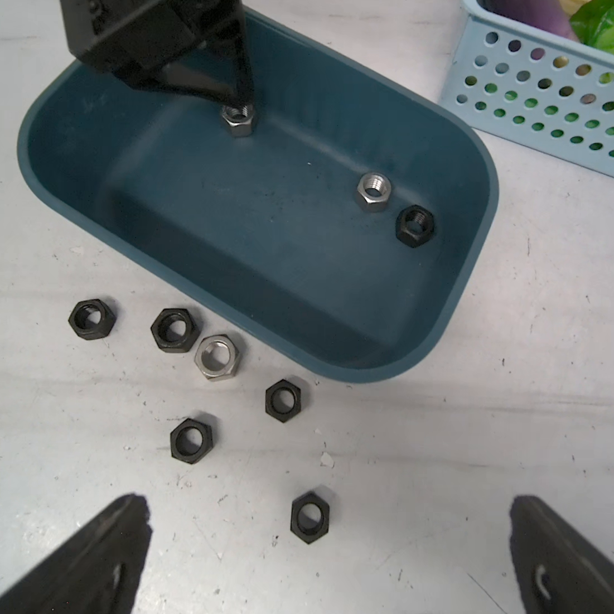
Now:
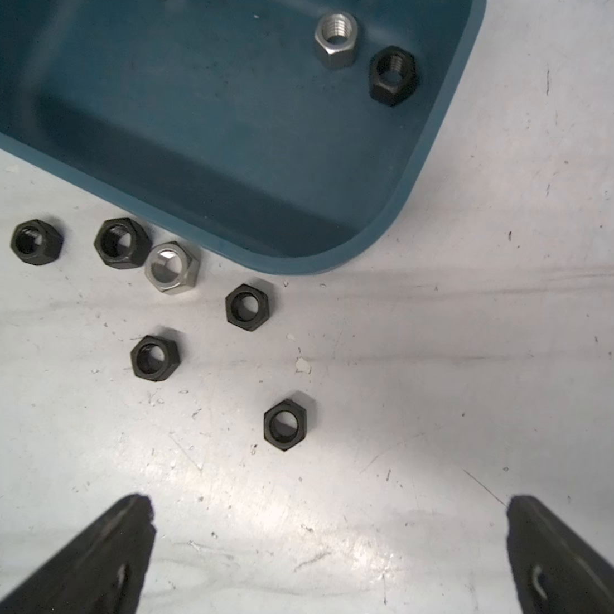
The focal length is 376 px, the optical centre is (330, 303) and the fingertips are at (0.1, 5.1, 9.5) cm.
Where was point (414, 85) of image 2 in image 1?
[431, 235]
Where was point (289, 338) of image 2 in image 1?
[316, 432]
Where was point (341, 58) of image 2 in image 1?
[376, 206]
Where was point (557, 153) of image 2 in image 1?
[537, 301]
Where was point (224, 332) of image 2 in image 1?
[258, 421]
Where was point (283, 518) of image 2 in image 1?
out of view
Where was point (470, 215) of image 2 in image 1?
[471, 341]
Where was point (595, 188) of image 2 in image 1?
[566, 332]
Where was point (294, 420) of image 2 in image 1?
[318, 513]
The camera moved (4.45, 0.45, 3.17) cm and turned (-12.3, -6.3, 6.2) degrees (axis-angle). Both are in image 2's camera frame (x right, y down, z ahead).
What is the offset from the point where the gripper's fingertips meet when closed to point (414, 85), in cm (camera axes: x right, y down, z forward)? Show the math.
Same point in image 1: (431, 235)
Lens distortion: small
Corrected for the turn = (431, 235) rotated by (12.3, 6.3, -6.2) degrees = (472, 128)
Disparity in x = 472 - 414 = 58 px
Pixels from centre = 472 - 330 = 142 px
Depth = (focal length * move right - pixels from centre * move ahead) / disparity = (376 * 4.45 - 142 * 3.17) / 58 = (1673.2 - 450.14) / 58 = 1223.06 / 58 = 21.1 cm
Right of the camera ≈ 4.7 cm
Down from the camera ≈ -11.5 cm
Offset = (right, down, depth) - fingertips = (4.7, -11.5, 21.1) - (0.1, 5.1, 9.5) = (4.6, -16.6, 11.6) cm
Between the fingers? no
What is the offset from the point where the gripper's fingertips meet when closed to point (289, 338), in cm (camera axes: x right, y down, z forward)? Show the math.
Same point in image 1: (316, 432)
Lens distortion: small
Corrected for the turn = (316, 432) rotated by (12.3, 6.3, -6.2) degrees = (366, 346)
Disparity in x = 366 - 289 = 77 px
Pixels from centre = 366 - 330 = 36 px
Depth = (focal length * move right - pixels from centre * move ahead) / disparity = (376 * 4.45 - 36 * 3.17) / 77 = (1673.2 - 114.12) / 77 = 1559.08 / 77 = 20.2 cm
Right of the camera = (x - centre x) * depth / focal length = (289 - 330) * 20.2 / 376 = -2.2 cm
Down from the camera = (y - centre y) * depth / focal length = (338 - 303) * 20.2 / 376 = 1.9 cm
Offset = (right, down, depth) - fingertips = (-2.2, 1.9, 20.2) - (0.1, 5.1, 9.5) = (-2.3, -3.2, 10.7) cm
Between the fingers? no
